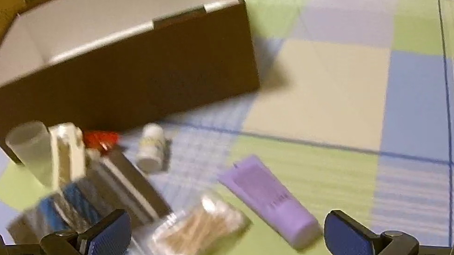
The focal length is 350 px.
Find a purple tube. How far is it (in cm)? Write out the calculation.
Pixel: (250, 179)
Edge pixels: (259, 215), (286, 188)
Apparent span = √((286 - 259)² + (215 - 188)²) = 38 px
True span ≈ 3.2 cm
Depth = focal length × true span / apparent span = 350 × 3.2 / 38 = 29.5 cm
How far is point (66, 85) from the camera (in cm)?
34.1
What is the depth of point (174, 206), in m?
0.325
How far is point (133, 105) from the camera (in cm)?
38.3
